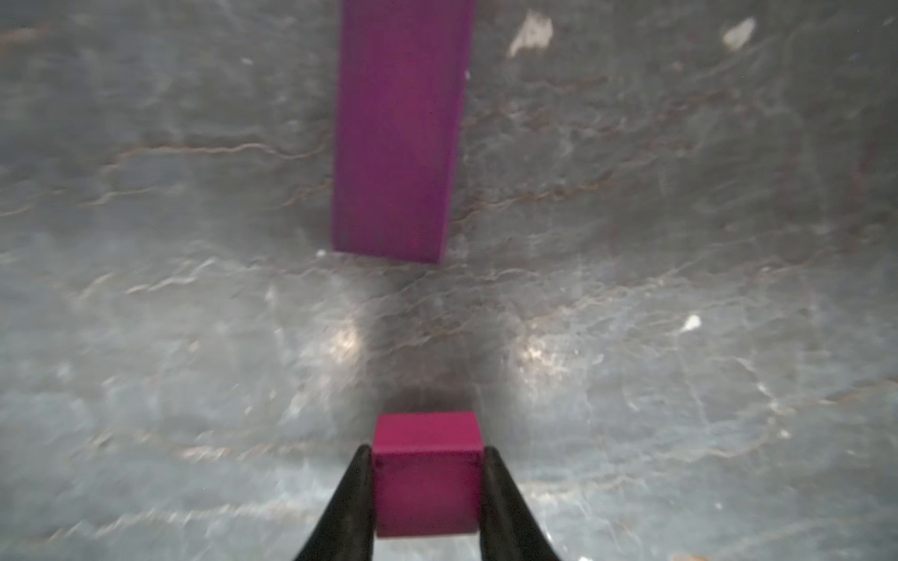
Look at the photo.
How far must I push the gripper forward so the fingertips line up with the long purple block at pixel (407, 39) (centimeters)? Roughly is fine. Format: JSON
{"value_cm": 2}
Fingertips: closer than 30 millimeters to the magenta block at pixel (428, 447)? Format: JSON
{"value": true}
